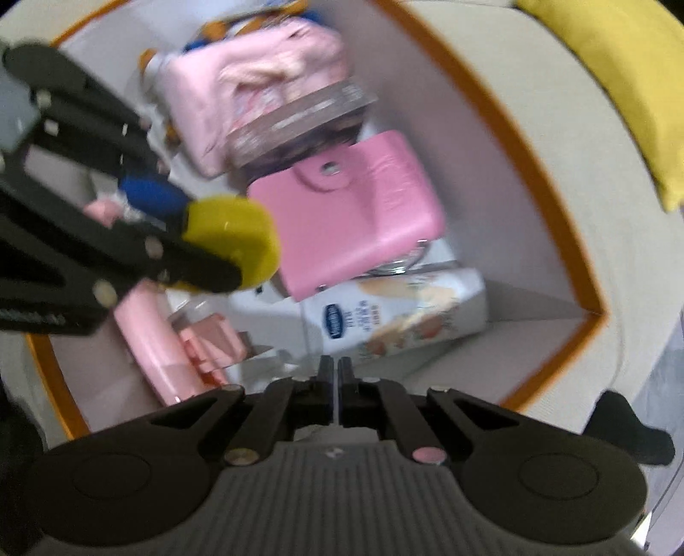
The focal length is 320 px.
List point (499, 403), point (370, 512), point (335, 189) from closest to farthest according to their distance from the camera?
point (370, 512) < point (499, 403) < point (335, 189)

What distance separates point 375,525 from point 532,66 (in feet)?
1.567

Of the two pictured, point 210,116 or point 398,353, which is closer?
point 210,116

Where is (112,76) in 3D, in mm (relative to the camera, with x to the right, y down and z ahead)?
(-152, -143, 132)

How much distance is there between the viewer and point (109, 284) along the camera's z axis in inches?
2.60

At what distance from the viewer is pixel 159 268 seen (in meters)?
0.088

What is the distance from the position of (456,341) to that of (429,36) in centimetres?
18.6

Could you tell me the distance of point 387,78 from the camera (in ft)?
0.541

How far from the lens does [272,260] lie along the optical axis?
0.138 metres

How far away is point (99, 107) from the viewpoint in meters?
0.080

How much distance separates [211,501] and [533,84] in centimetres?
44.9

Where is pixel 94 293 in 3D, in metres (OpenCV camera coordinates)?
(-0.060, 0.000, 0.060)

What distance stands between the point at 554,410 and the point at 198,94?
1.146ft

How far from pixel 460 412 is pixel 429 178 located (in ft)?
0.508

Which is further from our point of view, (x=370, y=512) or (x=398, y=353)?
(x=398, y=353)

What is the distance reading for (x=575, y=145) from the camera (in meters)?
0.267

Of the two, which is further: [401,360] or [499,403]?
[401,360]

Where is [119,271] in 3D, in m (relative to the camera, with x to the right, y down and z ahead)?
(-0.062, -0.006, 0.072)

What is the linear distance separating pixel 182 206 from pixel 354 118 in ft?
0.352

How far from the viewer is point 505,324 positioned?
182mm

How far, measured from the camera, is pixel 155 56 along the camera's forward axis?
13.5 centimetres

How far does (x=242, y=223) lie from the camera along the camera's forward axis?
0.381ft

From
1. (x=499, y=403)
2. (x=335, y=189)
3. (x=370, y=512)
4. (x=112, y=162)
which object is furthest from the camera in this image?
(x=335, y=189)
